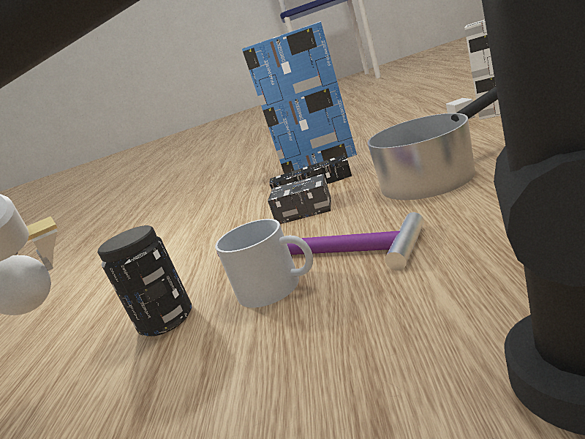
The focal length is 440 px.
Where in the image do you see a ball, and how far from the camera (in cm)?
(23, 284), 46.3 cm

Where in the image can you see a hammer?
(371, 242)

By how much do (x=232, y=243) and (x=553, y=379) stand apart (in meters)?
0.419

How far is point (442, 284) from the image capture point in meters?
0.487

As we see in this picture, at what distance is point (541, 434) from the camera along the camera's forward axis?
297mm

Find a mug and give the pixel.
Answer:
[261, 262]

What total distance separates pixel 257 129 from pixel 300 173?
1.146 m

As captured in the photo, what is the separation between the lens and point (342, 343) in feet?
1.474

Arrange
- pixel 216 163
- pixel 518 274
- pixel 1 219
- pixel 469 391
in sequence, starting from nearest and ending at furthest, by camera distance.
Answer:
pixel 469 391, pixel 1 219, pixel 518 274, pixel 216 163

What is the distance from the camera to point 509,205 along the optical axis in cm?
24.6

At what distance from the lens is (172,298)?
1.886ft

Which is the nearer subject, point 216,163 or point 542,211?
point 542,211

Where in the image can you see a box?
[300, 199]

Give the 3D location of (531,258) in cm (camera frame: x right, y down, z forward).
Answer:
(13.7, 2.3, 25.0)

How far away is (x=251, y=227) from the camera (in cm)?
61.9

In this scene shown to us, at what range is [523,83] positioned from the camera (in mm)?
229

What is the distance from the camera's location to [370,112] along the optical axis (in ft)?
5.030

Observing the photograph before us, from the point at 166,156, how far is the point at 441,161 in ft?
5.631

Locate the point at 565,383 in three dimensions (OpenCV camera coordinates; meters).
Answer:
(0.181, 0.108, 0.288)

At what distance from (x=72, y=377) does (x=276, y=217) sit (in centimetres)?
41.2

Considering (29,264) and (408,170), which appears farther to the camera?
(408,170)
